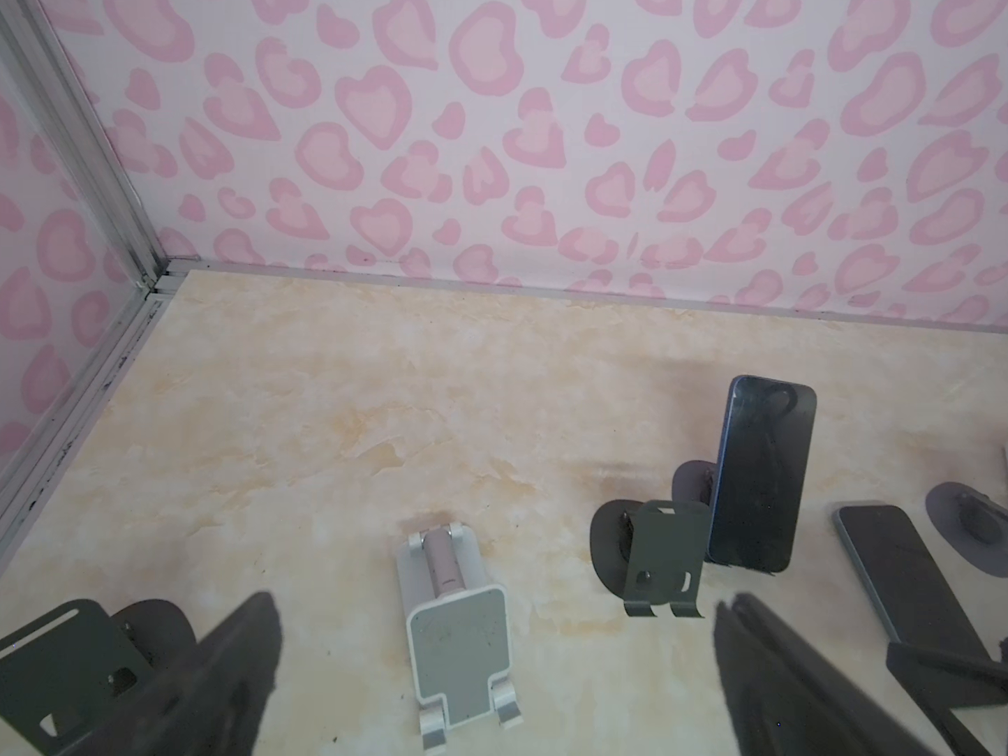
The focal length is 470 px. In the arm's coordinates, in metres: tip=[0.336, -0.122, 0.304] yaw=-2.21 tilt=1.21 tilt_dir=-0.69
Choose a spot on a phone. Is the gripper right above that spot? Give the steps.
Phone: pixel (768, 414)
Spot straight below the gripper: (444, 752)
Offset right in the picture ≈ 0.250 m
Offset up in the picture ≈ 0.195 m
Picture right, in the arm's axes = (cos(yaw), sin(yaw)) = (cos(-2.21), sin(-2.21)) = (-0.597, -0.803)
Picture up, in the arm's axes = (-sin(yaw), cos(yaw)) = (0.803, -0.597)
Move = offset right × picture right + offset up × picture up = 0.250 × (-0.597, -0.803) + 0.195 × (0.803, -0.597) = (0.007, -0.317) m
Goal = tip + move = (0.336, -0.122) + (0.007, -0.317) = (0.343, -0.439) m
Distance to move = √(0.007² + (-0.317)²) = 0.317 m
Lined up (within 0.02 m)? 0.317 ≥ 0.02, so no
